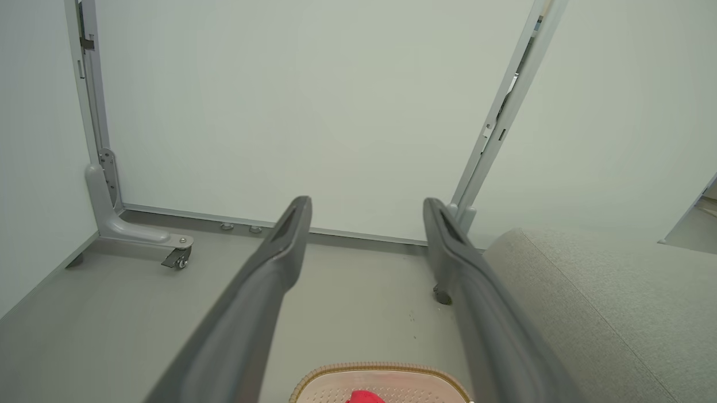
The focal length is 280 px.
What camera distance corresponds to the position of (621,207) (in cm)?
98.6

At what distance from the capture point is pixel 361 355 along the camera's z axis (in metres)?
0.648

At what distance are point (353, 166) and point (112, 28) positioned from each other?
24.60 inches

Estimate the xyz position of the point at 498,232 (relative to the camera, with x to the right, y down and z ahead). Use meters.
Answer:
(0.482, 0.106, 0.972)

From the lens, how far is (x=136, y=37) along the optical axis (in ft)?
1.876

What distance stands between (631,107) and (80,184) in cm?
144.4

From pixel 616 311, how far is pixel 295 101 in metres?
0.751

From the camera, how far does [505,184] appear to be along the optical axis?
0.879 m

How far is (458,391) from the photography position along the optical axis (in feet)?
1.526

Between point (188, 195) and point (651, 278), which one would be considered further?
point (188, 195)

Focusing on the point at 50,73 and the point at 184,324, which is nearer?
the point at 50,73

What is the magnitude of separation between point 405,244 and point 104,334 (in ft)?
2.829

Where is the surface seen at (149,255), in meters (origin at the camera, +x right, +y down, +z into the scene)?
(-0.555, 0.143, 0.735)

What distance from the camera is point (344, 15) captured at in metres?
0.605

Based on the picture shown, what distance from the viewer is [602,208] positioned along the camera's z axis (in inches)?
38.38

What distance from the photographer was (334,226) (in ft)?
2.908

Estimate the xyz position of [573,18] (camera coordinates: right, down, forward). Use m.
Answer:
(0.537, -0.458, 0.659)

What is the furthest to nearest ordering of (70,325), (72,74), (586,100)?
1. (586,100)
2. (70,325)
3. (72,74)

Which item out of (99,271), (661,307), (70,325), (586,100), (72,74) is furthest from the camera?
(586,100)

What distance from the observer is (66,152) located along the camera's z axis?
1.688 ft

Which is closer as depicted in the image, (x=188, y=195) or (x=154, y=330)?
(x=154, y=330)

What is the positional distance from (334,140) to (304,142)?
81mm

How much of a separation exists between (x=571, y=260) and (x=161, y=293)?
891mm
